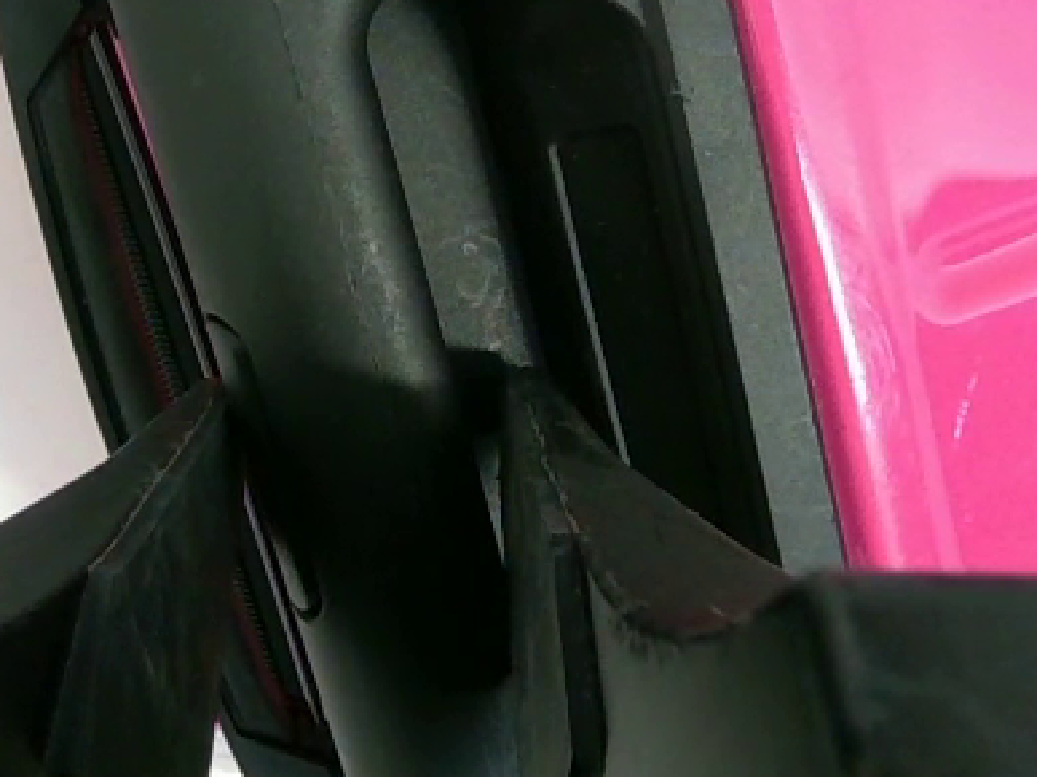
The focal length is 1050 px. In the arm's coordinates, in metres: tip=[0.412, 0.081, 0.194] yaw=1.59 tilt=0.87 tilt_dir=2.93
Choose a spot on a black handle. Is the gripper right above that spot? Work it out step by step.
Black handle: at (314, 159)
Where the gripper would land: (360, 395)
Gap right in the image ~ -0.012 m
Gap up in the image ~ 0.031 m
Image right, in the arm's axes = (cos(yaw), sin(yaw)) = (cos(1.59), sin(1.59)) = (-0.019, 1.000)
Image up, in the arm's axes = (-sin(yaw), cos(yaw)) = (-1.000, -0.019)
Move = gap right * image right + gap up * image up = -0.012 * (-0.019, 1.000) + 0.031 * (-1.000, -0.019) = (-0.031, -0.013) m
Target = tip + move = (0.412, 0.081) + (-0.031, -0.013) = (0.381, 0.068) m
Distance to move = sqrt((-0.031)**2 + (-0.013)**2) = 0.034 m
Lined up (within 0.02 m)? 0.034 >= 0.02, so no
